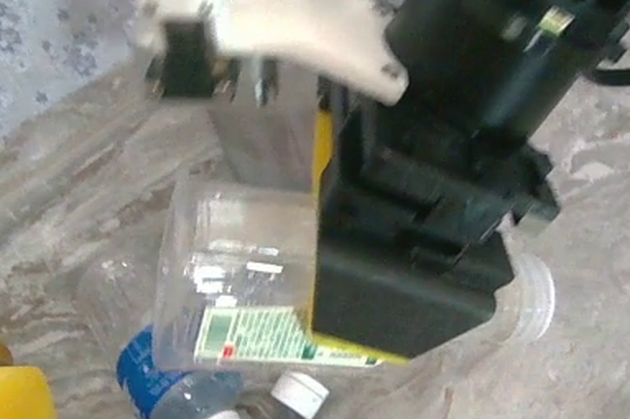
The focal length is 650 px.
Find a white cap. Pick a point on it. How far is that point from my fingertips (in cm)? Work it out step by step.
Where the fingertips would meet: pixel (372, 404), depth ≈ 9.3 cm
White cap: pixel (298, 390), depth ≈ 38.3 cm
Forward = object depth - fingertip depth = 38.3 - 9.3 = 29.0 cm
Right of the fingertips ≈ -4.0 cm
Down from the fingertips ≈ 10.1 cm
Distance = √(forward² + right² + down²) = √(29.0² + (-4.0)² + 10.1²) = 31.0 cm
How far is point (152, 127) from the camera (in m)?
0.63
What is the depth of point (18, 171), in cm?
59.5
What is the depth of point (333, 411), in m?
0.40
